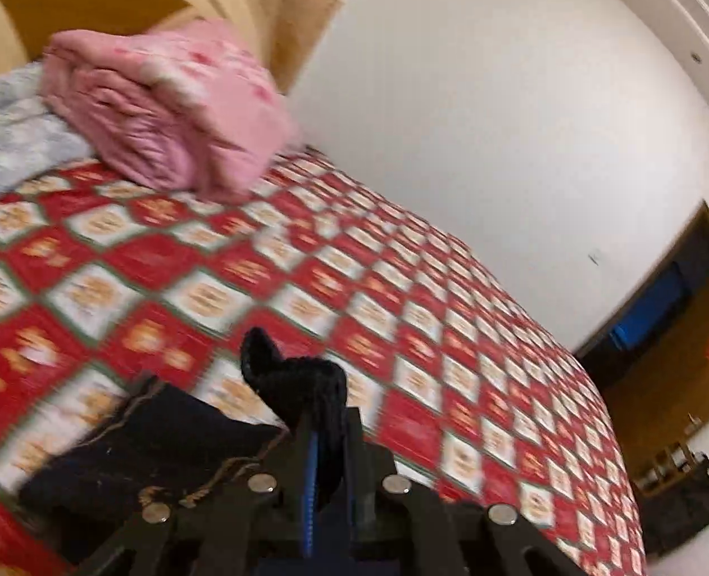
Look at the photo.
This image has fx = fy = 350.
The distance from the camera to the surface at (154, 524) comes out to 5.2 cm.
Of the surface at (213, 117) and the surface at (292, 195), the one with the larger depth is the surface at (292, 195).
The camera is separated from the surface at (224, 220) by 50.0 cm.
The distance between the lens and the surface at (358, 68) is 151.4 cm.
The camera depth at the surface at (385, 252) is 78.8 cm.
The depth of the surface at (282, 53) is 112.8 cm.
